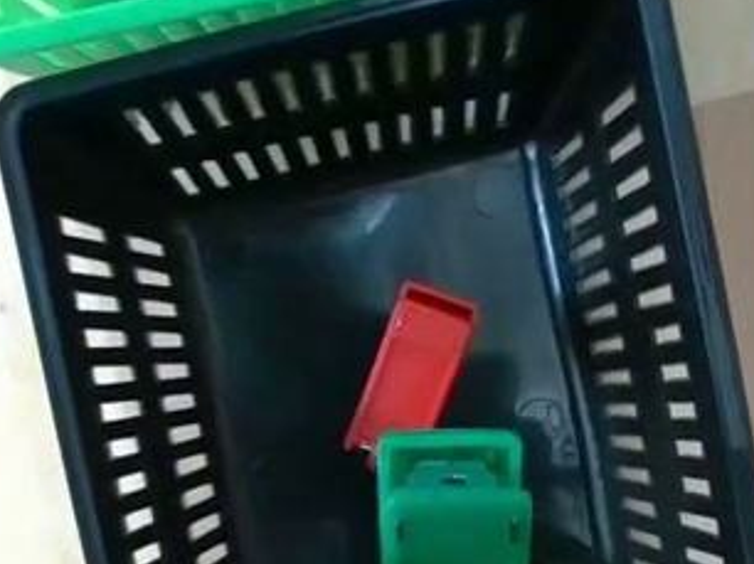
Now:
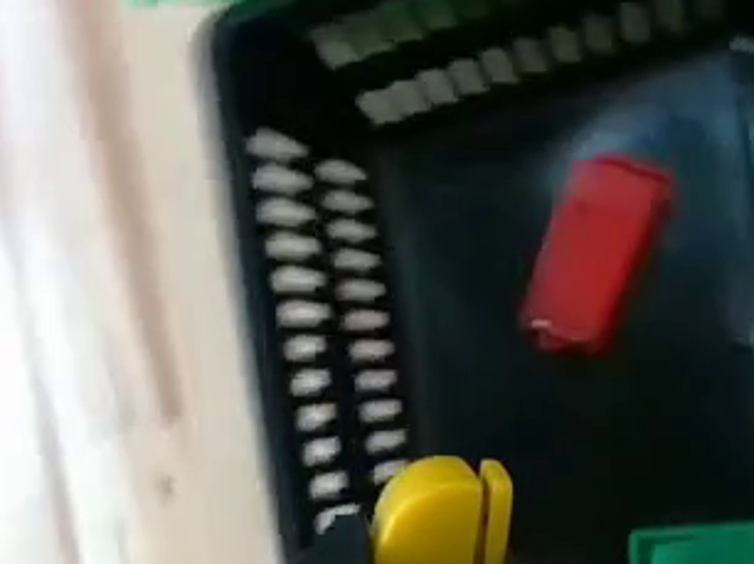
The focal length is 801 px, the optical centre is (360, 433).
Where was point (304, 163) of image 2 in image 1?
[103, 249]
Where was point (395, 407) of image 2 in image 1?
[209, 491]
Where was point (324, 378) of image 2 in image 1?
[140, 480]
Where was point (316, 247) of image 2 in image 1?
[123, 340]
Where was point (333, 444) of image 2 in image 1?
[155, 550]
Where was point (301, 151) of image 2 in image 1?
[99, 236]
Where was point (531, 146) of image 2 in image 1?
[336, 227]
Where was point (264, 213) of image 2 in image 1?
[73, 308]
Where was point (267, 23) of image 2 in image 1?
[65, 109]
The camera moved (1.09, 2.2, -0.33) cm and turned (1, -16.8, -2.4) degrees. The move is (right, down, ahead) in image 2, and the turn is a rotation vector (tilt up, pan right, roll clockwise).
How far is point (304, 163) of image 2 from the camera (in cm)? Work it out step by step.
In image 1: (103, 249)
Lens distortion: small
With the camera's turn undone = (103, 249) rotated by (-1, 16.8, 2.4) degrees = (354, 267)
Parallax in y = 267 − 163 = 104 px
Pixels from centre = 267 − 433 = -166 px
Depth = (focal length × move down − pixels from centre × move ahead) ÷ parallax = (801 × 2.2 − (-166) × (-0.33)) ÷ 104 = (1762.2 − 54.78) ÷ 104 = 1707.42 ÷ 104 = 16.4 cm
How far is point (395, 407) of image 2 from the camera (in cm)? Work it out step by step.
In image 1: (209, 491)
Lens distortion: small
With the camera's turn undone = (209, 491) rotated by (-1, 16.8, 2.4) degrees = (443, 503)
Parallax in y = 503 − 407 = 96 px
Pixels from centre = 503 − 433 = 70 px
Depth = (focal length × move down − pixels from centre × move ahead) ÷ parallax = (801 × 2.2 − 70 × (-0.33)) ÷ 96 = (1762.2 − (-23.1)) ÷ 96 = 1785.3 ÷ 96 = 18.6 cm
